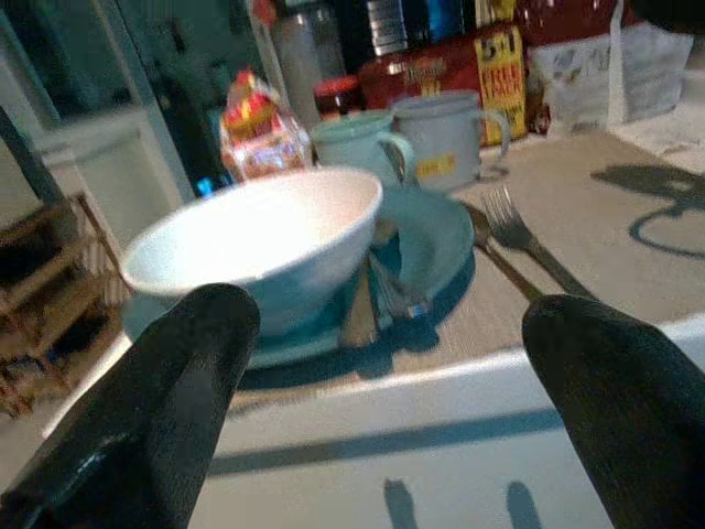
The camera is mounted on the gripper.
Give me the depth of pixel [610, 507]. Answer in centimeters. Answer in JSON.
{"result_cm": 7.3}
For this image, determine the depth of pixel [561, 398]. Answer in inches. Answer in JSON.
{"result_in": 3.5}
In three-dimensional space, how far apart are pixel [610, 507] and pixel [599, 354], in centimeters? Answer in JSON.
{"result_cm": 2.5}
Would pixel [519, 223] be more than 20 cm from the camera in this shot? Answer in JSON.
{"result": true}
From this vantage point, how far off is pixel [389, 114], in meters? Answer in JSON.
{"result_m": 0.423}
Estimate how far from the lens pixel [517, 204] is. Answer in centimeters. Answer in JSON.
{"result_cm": 36.6}
